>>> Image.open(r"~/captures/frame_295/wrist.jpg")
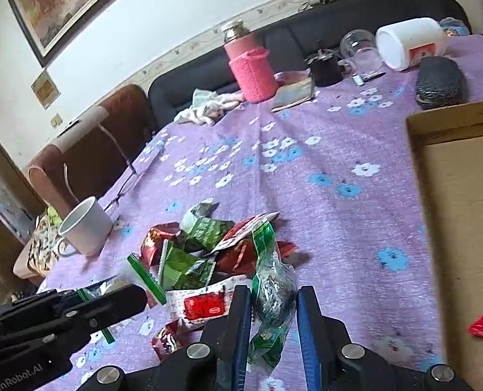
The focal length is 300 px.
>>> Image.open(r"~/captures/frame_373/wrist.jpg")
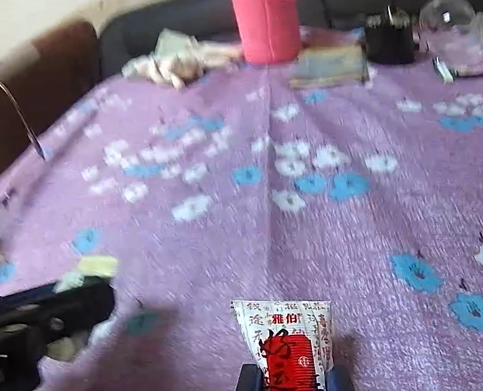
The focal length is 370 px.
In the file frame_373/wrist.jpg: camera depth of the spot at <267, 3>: 416 mm
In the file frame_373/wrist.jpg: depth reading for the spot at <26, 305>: 117 mm
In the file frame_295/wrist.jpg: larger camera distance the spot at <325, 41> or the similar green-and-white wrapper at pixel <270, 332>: the spot at <325, 41>
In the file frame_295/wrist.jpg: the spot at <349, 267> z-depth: 203 mm
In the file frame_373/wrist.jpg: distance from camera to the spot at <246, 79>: 440 mm
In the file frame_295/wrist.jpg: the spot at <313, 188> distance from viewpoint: 292 mm
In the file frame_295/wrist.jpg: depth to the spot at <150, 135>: 1808 mm
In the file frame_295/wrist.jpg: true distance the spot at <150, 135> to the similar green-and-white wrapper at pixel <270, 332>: 1855 mm
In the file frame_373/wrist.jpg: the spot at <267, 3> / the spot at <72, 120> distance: 318 mm
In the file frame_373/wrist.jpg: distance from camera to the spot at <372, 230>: 183 mm
